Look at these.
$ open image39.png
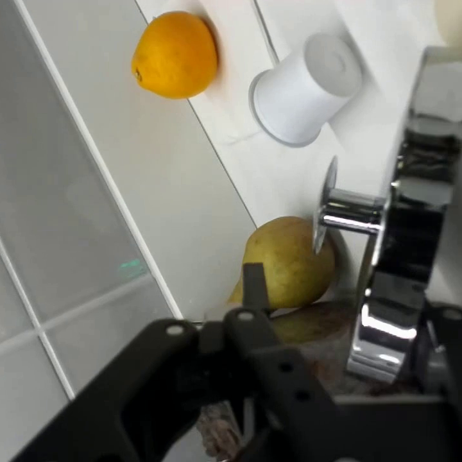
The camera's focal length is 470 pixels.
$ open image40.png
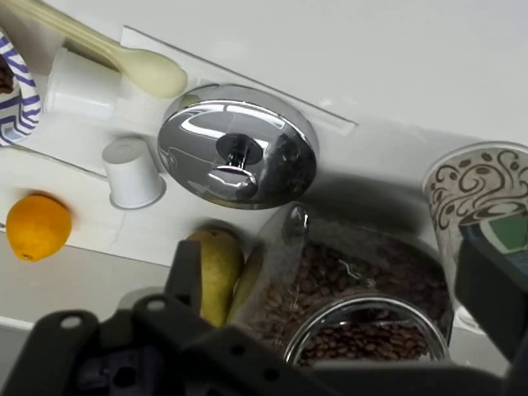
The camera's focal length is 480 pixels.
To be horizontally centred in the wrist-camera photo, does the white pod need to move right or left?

right

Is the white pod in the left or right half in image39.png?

right

